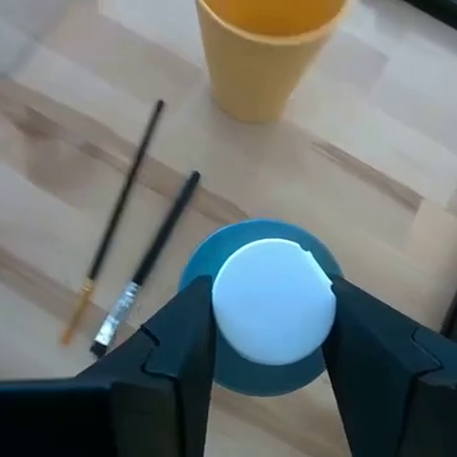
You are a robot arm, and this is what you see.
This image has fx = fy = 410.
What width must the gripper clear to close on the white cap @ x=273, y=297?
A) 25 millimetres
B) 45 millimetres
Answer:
A) 25 millimetres
